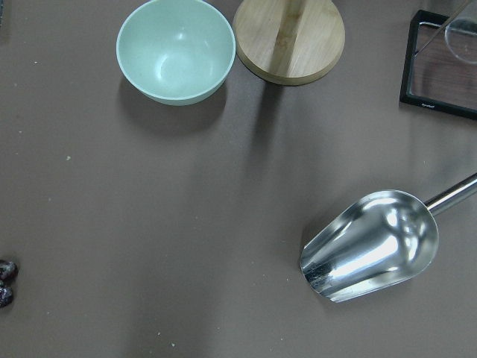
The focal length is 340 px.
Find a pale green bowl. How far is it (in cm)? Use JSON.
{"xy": [176, 44], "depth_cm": 43.8}
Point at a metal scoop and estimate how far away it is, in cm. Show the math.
Position in the image: (381, 242)
Endpoints: (379, 191), (408, 278)
Apparent size = √((408 - 379)² + (278 - 191)²) = 92 px
Physical size ≈ 9.6 cm
Depth = focal length · physical size / apparent size = 340 · 9.6 / 92 = 35.5 cm
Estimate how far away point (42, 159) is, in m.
0.412
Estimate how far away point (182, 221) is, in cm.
40.2
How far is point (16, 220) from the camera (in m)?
0.394
